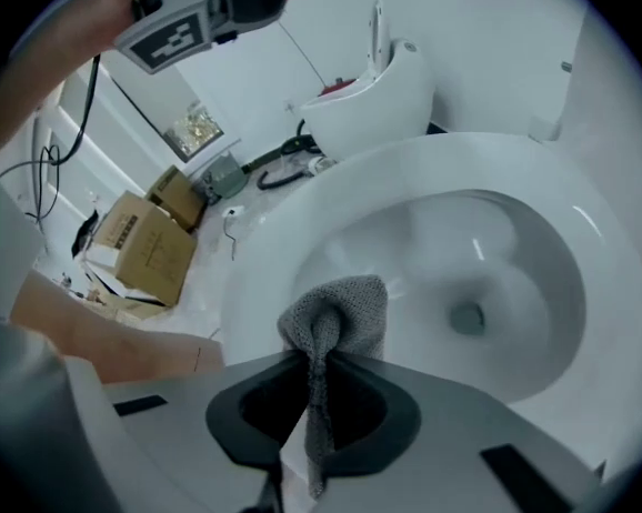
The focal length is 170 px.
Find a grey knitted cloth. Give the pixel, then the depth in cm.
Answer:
(338, 311), 10.1 cm

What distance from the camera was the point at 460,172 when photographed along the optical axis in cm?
15.7

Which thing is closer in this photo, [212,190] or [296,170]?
[296,170]

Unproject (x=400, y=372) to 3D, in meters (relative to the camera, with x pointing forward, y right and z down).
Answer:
(0.069, 0.040, 0.057)

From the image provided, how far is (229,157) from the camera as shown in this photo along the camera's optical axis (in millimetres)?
1377

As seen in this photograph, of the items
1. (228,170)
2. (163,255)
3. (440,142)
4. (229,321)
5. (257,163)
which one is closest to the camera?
(229,321)

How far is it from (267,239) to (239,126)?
1.797 m

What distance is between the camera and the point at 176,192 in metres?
1.234

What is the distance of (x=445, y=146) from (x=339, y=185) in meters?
0.146

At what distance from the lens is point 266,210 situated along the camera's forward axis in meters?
1.084

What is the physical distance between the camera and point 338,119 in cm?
68.7

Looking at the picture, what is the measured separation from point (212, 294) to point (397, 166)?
1020 mm

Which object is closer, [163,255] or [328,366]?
[328,366]

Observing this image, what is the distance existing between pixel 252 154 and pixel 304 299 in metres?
1.920

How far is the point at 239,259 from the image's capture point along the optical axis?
0.173 metres

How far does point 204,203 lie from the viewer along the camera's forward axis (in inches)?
62.92

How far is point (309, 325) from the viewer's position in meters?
0.097

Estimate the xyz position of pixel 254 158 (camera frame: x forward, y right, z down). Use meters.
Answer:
(1.558, -0.679, -1.030)
